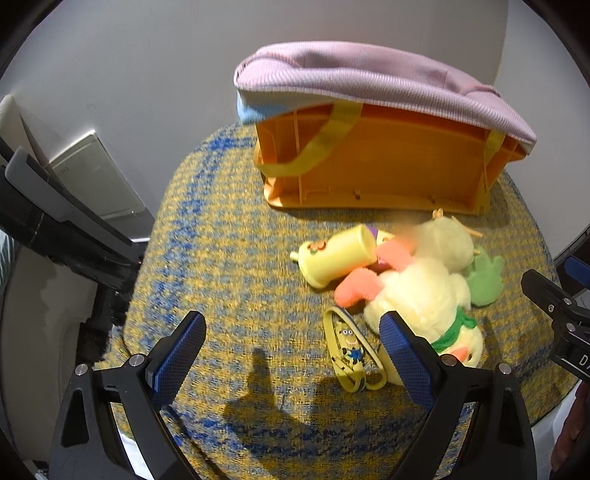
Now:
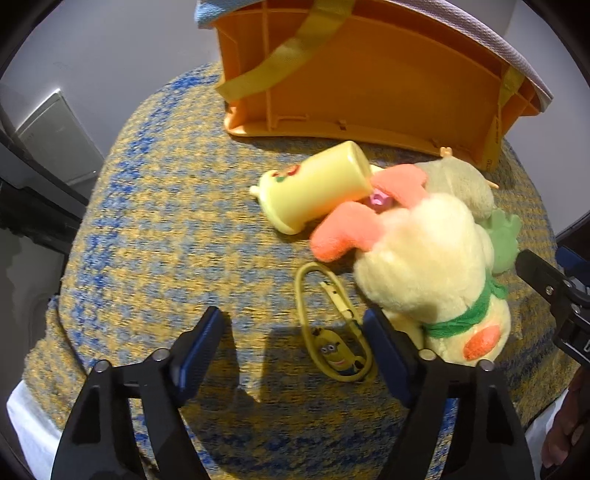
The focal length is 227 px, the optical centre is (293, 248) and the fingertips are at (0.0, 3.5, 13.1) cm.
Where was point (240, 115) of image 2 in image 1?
[277, 189]
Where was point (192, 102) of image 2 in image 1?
[232, 167]
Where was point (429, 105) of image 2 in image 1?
[427, 171]
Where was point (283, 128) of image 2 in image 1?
[311, 200]
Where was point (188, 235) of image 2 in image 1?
[245, 287]
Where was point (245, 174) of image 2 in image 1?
[284, 239]
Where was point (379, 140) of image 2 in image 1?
[386, 205]
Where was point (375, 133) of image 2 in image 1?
[383, 199]
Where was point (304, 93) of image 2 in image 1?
[327, 173]
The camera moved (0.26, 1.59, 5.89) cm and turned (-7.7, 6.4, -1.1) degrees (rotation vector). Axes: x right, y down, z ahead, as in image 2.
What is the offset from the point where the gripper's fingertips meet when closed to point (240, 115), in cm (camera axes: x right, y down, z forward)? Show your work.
In image 1: (277, 189)
Lens distortion: too large to triangulate
Estimated depth ≈ 15.8 cm
Right of the camera ≈ -4.3 cm
Down from the camera ≈ -10.8 cm
Offset = (right, down, depth) - fingertips = (-4.3, -10.8, 15.8) - (0.0, 3.5, 13.1) = (-4.3, -14.3, 2.7) cm
Between the fingers? no
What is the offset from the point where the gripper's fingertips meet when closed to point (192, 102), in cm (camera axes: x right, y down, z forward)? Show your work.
In image 1: (232, 167)
Lens distortion: too large to triangulate
Estimated depth ≈ 19.6 cm
Right of the camera ≈ -11.3 cm
Down from the camera ≈ -16.4 cm
Offset = (right, down, depth) - fingertips = (-11.3, -16.4, 19.6) - (0.0, 3.5, 13.1) = (-11.3, -19.9, 6.5) cm
Between the fingers? no
